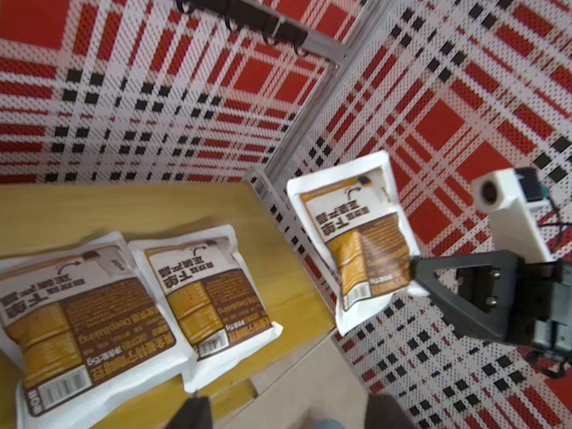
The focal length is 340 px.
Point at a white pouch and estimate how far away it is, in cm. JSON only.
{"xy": [195, 268], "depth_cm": 26.7}
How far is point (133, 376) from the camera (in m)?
0.196
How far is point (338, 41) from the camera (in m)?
0.736
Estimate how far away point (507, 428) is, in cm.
65.3
